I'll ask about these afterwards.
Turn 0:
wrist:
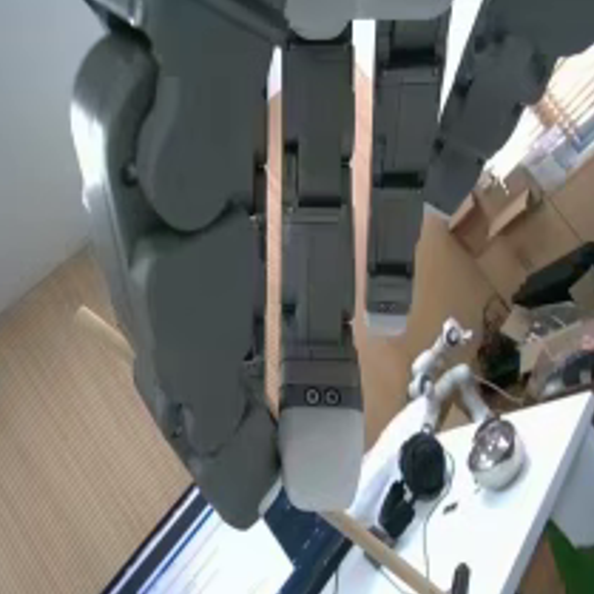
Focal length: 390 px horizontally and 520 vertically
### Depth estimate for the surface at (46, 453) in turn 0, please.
7.3 feet

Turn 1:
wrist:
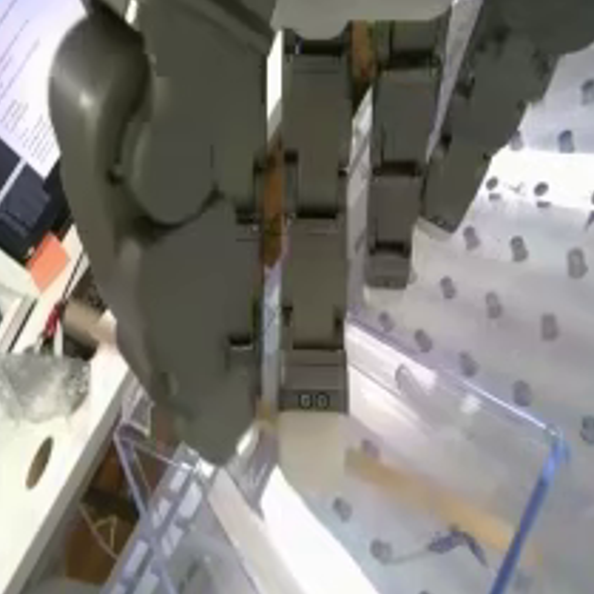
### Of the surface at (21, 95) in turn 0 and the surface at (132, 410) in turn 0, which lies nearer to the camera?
The surface at (21, 95) in turn 0

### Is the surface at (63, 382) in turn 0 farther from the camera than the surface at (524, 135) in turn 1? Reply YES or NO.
YES

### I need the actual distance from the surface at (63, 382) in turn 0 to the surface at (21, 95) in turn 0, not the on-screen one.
4.5 feet

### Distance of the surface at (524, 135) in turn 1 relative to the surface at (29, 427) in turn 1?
2.5 feet

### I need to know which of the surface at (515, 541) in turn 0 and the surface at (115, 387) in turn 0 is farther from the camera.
The surface at (115, 387) in turn 0

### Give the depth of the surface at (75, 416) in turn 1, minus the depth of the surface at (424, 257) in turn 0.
-8.6 feet

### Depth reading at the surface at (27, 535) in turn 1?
1.7 feet

